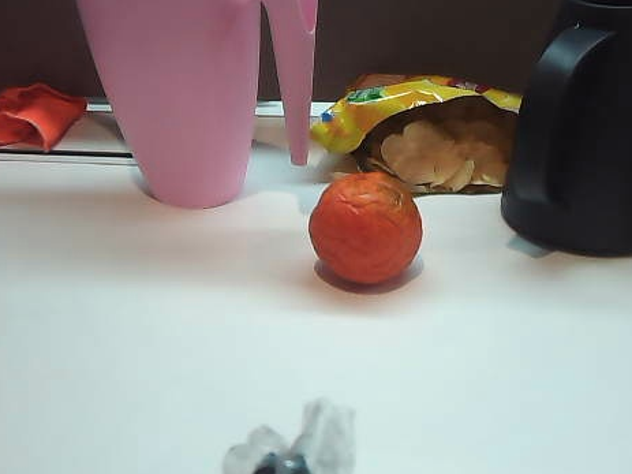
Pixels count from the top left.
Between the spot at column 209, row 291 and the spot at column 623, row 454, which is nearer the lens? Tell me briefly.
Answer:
Pretty sure it's the spot at column 623, row 454.
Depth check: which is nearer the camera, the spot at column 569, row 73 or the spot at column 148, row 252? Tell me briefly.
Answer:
The spot at column 569, row 73, I think.
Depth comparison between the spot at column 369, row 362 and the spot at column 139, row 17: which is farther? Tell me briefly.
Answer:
The farther one is the spot at column 139, row 17.
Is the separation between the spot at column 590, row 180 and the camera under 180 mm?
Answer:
no
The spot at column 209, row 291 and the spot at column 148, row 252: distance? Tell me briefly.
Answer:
Just about 78 mm.
